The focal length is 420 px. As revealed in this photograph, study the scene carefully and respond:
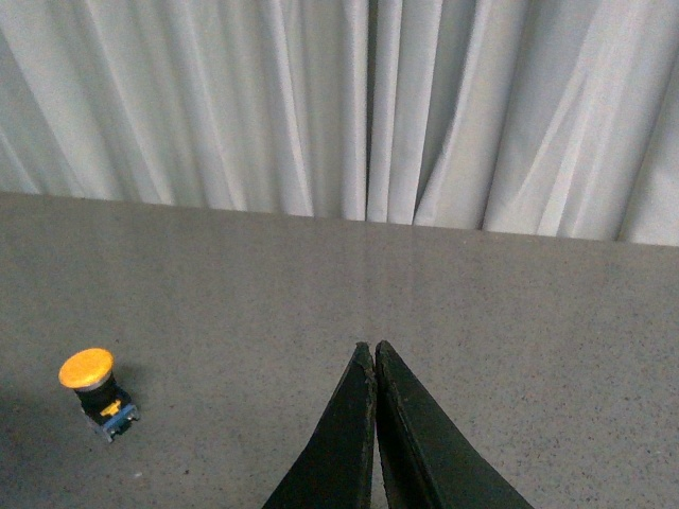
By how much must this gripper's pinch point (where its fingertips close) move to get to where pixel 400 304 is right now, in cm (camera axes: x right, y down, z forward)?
(6.2, 3.0, 38.7)

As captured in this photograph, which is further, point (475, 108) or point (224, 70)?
point (224, 70)

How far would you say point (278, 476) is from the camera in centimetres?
31.2

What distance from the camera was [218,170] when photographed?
68.6cm

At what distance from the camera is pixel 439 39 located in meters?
0.499

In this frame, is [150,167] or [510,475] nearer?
[510,475]

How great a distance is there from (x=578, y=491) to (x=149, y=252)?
0.568 meters

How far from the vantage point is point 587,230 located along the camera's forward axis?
60.4 centimetres

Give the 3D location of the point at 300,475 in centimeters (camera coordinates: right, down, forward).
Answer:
(-0.6, 3.1, 6.1)

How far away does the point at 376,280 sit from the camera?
20.90 inches

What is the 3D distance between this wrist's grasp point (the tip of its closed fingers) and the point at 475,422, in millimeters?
292

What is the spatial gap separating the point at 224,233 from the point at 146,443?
1.204 ft

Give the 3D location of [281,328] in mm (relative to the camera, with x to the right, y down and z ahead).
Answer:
(-63, 74, 458)

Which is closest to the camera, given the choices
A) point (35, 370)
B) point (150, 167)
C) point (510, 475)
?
point (510, 475)

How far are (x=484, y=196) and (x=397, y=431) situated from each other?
0.597 metres

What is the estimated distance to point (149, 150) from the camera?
27.54 inches

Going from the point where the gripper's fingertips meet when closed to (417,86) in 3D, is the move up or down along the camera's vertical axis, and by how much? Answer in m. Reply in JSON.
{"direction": "up", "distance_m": 0.237}

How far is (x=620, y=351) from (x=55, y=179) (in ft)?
3.021

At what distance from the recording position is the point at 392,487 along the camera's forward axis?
8.2cm

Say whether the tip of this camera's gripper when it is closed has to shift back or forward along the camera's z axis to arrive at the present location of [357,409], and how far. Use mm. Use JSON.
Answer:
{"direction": "back", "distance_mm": 26}

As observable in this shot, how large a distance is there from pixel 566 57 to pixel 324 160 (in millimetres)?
341

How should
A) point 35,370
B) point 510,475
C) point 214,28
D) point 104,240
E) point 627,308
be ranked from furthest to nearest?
point 104,240
point 214,28
point 627,308
point 35,370
point 510,475

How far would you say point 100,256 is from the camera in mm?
599

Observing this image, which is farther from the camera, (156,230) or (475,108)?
(156,230)

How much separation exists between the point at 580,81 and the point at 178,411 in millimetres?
532

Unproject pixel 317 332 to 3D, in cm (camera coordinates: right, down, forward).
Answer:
(-2.3, 7.7, 45.0)

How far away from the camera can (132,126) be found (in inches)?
26.34
